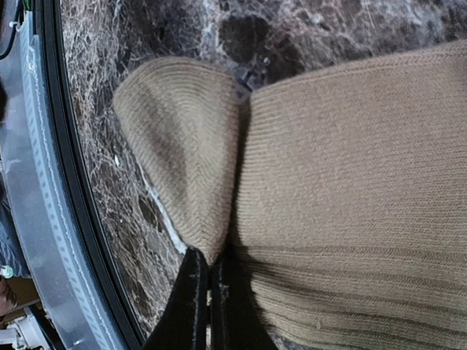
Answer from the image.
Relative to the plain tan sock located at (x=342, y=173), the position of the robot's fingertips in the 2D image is lower.
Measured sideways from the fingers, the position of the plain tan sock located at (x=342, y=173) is 30 millimetres to the right.
